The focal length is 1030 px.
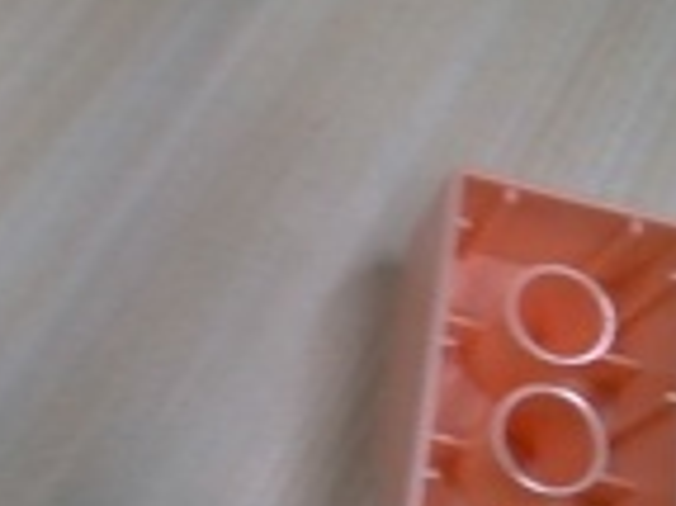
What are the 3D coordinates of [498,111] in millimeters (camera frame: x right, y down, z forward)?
(24, -22, 169)

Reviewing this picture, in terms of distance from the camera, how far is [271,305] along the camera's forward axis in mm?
145

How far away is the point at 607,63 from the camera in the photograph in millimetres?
179

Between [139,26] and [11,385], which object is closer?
[11,385]

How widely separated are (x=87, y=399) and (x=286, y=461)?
2.8cm

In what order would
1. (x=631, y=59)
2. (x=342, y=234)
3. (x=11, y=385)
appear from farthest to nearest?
1. (x=631, y=59)
2. (x=342, y=234)
3. (x=11, y=385)

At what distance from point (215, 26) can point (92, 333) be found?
0.056 metres

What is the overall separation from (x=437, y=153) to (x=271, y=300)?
0.037m

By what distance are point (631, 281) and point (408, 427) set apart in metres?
0.037

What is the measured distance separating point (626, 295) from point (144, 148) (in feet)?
0.228

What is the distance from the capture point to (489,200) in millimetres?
133

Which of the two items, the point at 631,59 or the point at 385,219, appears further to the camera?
the point at 631,59

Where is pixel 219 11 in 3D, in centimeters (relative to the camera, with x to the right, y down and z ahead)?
(-1.9, -3.8, 16.6)

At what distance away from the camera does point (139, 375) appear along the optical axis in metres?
0.136

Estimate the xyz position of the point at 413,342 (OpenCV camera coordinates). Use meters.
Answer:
(0.009, 0.011, 0.129)

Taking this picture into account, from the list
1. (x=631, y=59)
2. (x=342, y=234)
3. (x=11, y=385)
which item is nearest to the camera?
(x=11, y=385)

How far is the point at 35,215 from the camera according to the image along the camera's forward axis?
0.469 ft

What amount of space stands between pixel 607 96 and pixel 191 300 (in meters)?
0.077

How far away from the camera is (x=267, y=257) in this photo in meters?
0.148

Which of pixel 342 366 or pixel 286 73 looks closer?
pixel 342 366

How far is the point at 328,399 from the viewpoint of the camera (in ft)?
0.462

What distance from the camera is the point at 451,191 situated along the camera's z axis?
13.0 cm

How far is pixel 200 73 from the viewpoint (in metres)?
0.160
